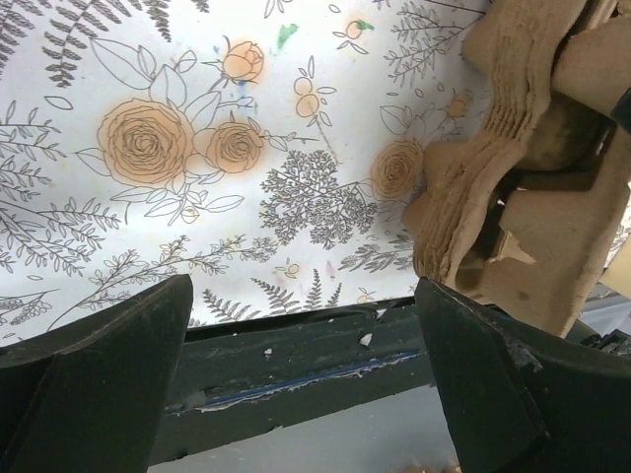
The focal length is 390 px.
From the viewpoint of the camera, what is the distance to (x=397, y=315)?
33.3 centimetres

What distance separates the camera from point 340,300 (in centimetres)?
28.5

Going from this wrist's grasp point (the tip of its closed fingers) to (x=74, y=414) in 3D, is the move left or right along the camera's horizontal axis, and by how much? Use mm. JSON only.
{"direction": "left", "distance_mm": 45}

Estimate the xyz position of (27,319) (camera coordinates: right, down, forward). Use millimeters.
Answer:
(-140, 40, 190)

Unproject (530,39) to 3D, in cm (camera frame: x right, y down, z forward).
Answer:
(9.9, -8.9, 16.9)

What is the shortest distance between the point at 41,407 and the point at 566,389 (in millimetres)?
91

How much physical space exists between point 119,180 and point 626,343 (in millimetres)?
431

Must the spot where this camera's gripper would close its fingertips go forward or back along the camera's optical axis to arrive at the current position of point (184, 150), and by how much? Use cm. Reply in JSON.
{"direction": "forward", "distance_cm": 3.3}

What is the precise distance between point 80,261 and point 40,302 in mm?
29

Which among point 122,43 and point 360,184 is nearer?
point 122,43

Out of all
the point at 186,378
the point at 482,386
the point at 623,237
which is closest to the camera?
the point at 482,386

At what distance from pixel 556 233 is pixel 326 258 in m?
0.131

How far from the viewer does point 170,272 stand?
21.2 cm

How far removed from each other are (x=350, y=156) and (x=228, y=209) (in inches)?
3.01

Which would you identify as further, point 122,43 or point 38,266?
point 38,266

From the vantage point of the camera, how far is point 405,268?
29.9cm

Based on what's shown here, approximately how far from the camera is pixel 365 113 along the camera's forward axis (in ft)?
0.702

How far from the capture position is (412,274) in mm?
307

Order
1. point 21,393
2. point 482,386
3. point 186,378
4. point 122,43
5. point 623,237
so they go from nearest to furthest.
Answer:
point 21,393
point 482,386
point 122,43
point 186,378
point 623,237

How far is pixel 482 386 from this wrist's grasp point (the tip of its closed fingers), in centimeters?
7.2

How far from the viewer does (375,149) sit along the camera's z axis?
22.9cm

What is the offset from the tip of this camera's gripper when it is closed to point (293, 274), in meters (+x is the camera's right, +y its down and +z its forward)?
(-0.008, 0.004, 0.102)

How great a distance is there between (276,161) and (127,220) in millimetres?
80

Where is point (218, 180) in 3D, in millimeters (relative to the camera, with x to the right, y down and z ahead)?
(-46, -30, 197)

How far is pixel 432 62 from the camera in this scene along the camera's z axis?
21.6 cm

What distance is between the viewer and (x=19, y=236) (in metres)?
0.170

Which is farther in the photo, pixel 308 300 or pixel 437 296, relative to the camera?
pixel 308 300
